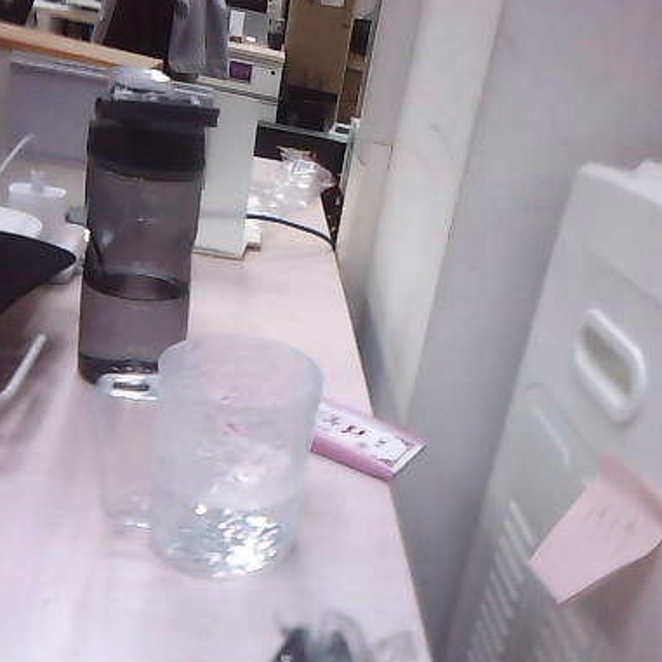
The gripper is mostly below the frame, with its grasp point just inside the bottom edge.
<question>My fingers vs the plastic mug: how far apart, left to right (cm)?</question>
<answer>6.6 to the left</answer>
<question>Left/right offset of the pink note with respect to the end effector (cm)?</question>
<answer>11.6 to the right</answer>
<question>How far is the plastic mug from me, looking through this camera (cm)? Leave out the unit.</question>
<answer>37.0</answer>
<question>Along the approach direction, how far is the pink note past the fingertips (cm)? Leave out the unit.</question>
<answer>24.4</answer>
